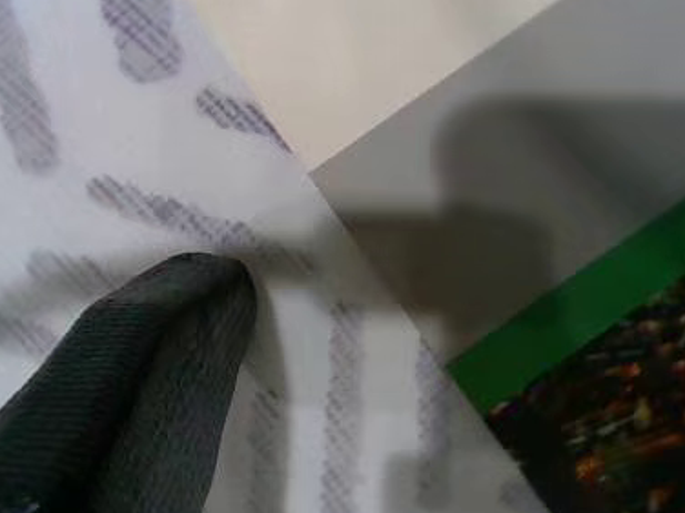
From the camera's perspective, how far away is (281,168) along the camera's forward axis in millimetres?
104

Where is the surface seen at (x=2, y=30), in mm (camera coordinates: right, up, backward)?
(-48, 32, -108)

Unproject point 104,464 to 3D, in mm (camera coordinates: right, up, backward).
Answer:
(-20, -17, -65)

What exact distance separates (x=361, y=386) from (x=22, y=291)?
0.05 m

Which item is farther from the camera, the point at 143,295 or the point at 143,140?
the point at 143,140

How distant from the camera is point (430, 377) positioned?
0.11 meters

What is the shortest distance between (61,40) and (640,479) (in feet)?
0.34

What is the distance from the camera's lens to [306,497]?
11.3 centimetres

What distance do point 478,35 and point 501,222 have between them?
2.5cm

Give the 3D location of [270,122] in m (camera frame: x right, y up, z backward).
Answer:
(-0.010, 0.019, -0.103)

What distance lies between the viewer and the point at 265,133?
0.340 feet

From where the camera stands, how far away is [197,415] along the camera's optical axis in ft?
0.29

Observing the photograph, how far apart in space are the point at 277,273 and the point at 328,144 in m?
0.02

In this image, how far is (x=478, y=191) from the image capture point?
9.8 centimetres

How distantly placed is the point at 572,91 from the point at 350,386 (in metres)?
0.05

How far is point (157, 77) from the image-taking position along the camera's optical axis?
0.346ft

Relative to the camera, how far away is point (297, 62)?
100 millimetres

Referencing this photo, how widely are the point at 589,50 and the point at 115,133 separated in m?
0.07

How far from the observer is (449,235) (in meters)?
0.10
